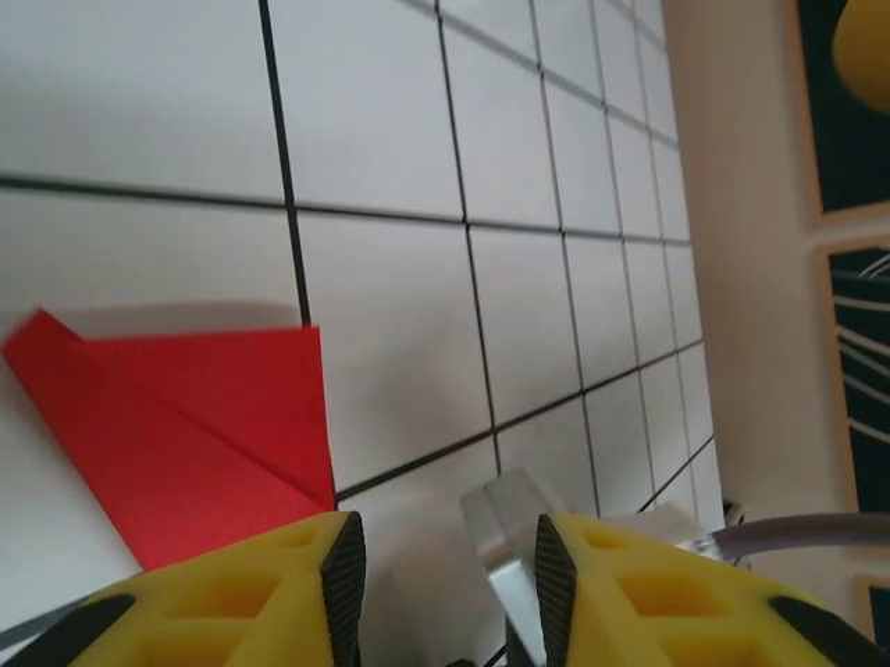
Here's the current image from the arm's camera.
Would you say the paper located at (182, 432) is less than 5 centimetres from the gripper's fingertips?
Nope

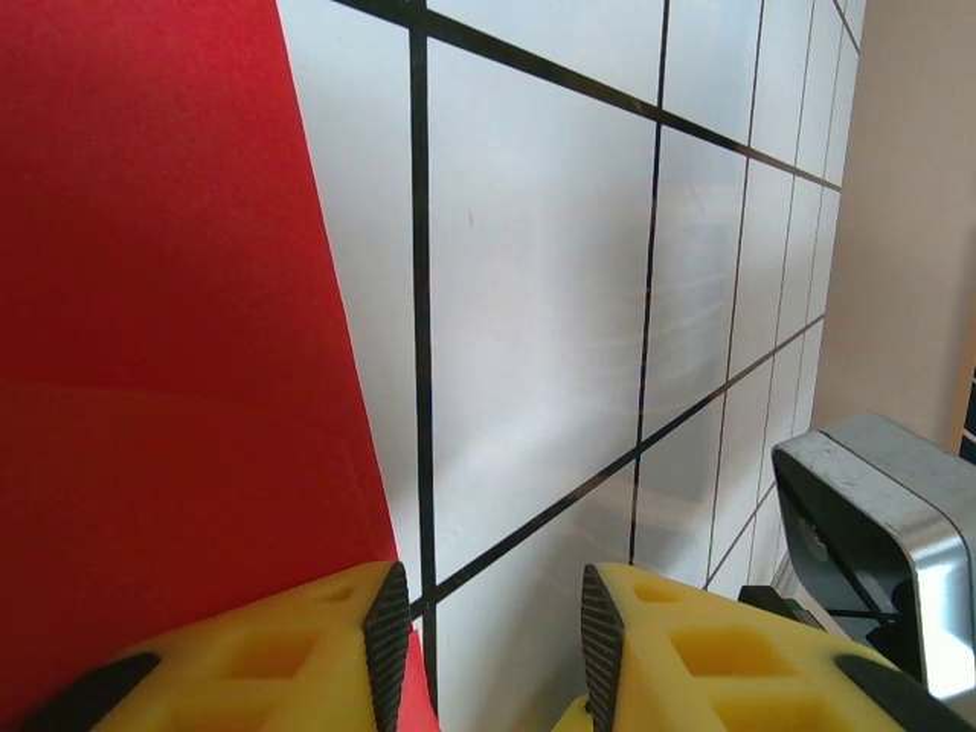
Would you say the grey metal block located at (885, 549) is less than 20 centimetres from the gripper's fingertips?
Yep

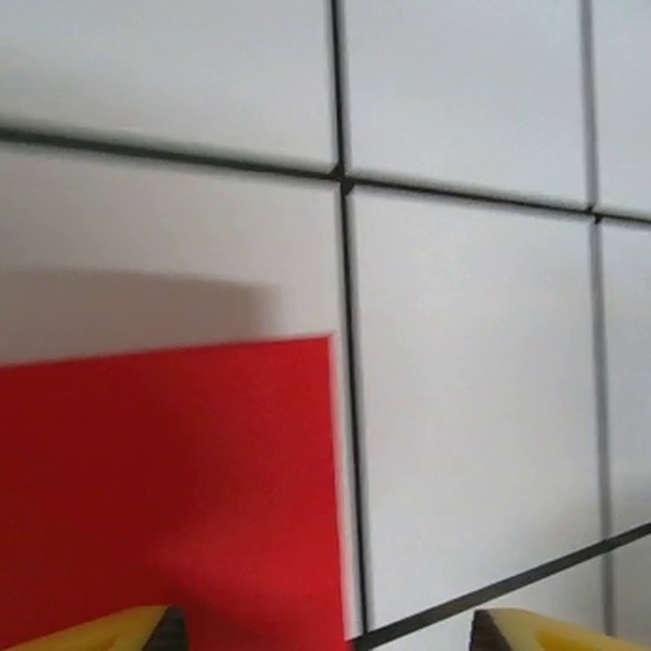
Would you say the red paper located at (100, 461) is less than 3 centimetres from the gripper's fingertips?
Nope

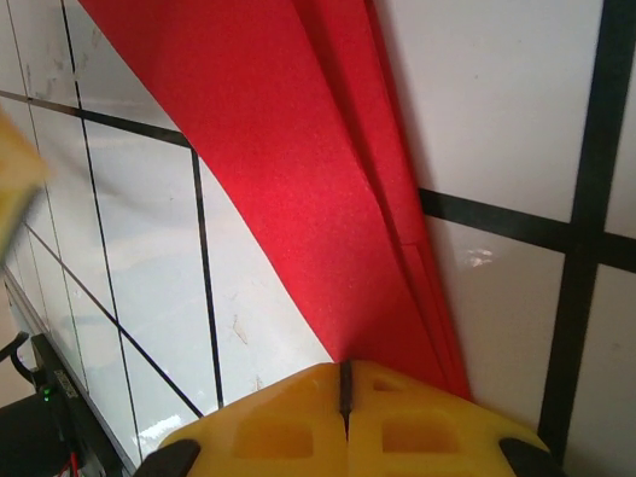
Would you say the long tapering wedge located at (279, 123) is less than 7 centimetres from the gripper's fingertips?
Yep

